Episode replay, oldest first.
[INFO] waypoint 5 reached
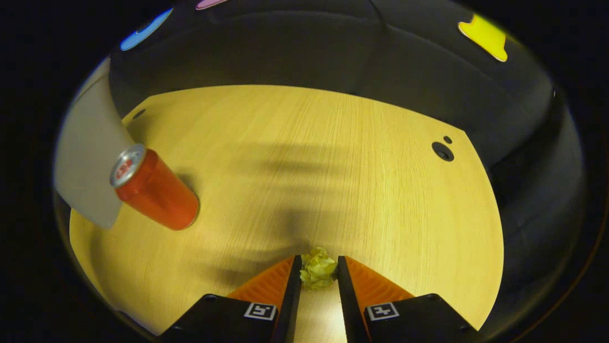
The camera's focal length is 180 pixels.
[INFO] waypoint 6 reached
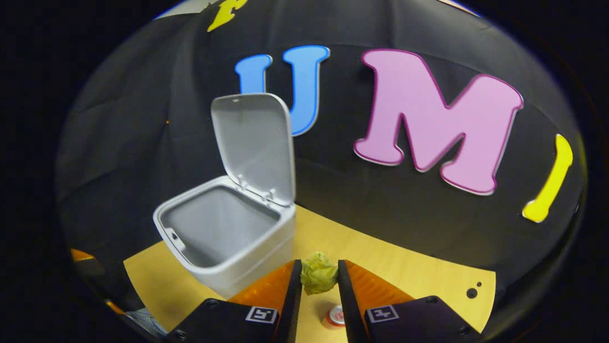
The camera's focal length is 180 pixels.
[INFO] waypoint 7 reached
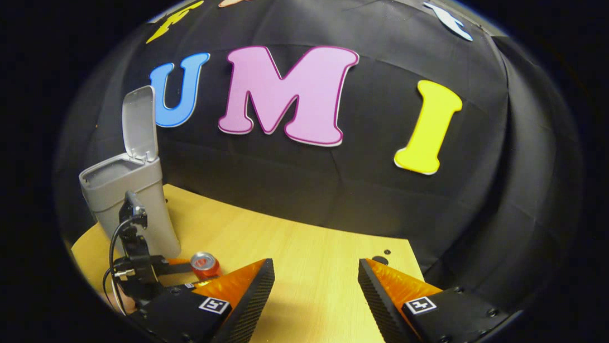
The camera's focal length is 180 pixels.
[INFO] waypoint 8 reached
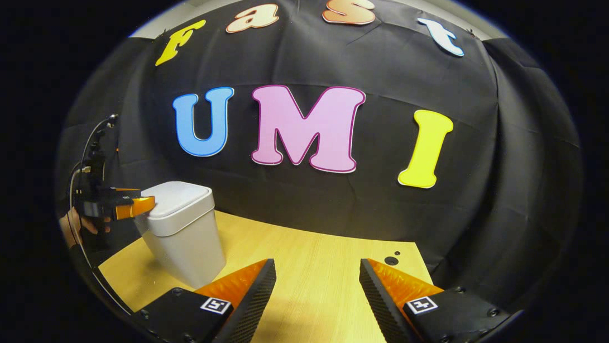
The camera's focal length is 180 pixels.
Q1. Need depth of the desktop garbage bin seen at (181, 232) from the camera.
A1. 30.7 cm

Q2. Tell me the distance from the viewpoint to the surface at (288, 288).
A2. 43.1 cm

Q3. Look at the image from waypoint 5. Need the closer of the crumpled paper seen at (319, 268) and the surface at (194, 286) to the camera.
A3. The crumpled paper seen at (319, 268)

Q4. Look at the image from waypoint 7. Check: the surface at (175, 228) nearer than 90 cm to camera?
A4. Yes

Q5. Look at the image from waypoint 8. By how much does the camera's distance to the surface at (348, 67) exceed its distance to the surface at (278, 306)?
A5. 9.3 cm

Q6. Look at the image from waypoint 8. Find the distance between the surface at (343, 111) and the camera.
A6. 49.4 cm

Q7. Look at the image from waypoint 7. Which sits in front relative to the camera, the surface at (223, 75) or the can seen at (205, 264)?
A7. The can seen at (205, 264)

